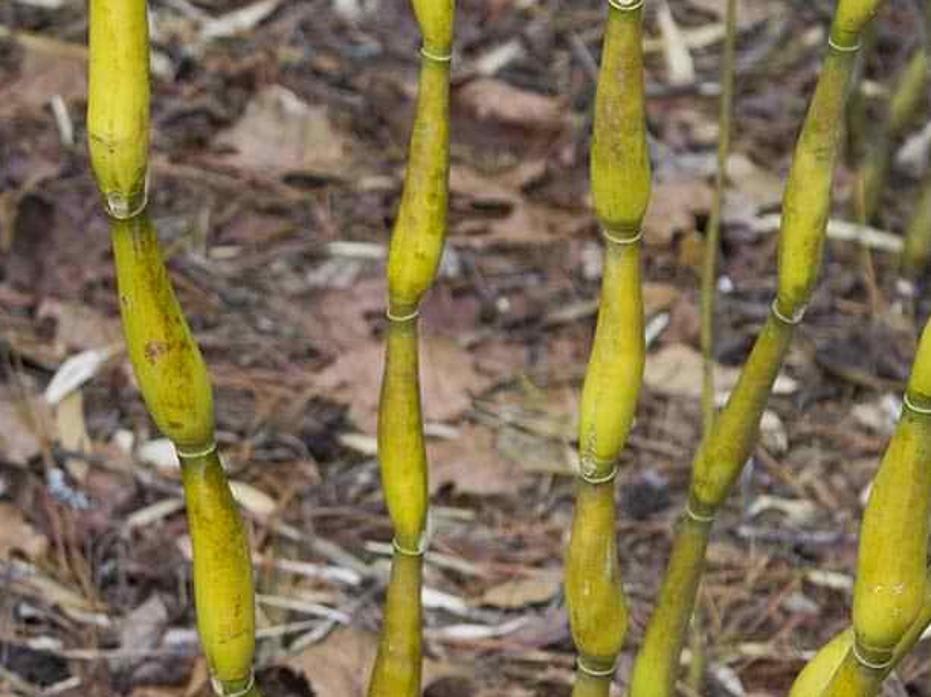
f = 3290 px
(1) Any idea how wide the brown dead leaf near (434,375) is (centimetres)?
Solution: 7.8 centimetres.
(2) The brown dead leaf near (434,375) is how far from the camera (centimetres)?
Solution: 194.2 centimetres.
